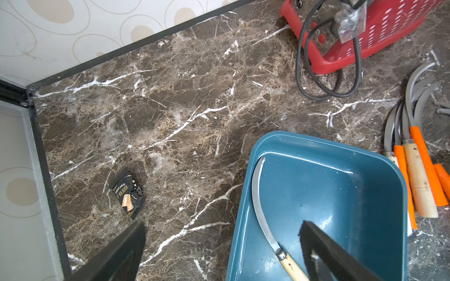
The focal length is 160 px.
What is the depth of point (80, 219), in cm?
30.8
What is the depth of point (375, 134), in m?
0.329
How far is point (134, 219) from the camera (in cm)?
30.7
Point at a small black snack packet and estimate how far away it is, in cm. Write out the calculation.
Location: (127, 190)
Edge pixels: (117, 176), (139, 210)
Size in pixels = √((139 - 117)² + (210 - 176)²) = 40 px
True size ≈ 7.8 cm
Distance from the camera = focal length · true size / size in pixels = 160 · 7.8 / 40 = 31.2 cm
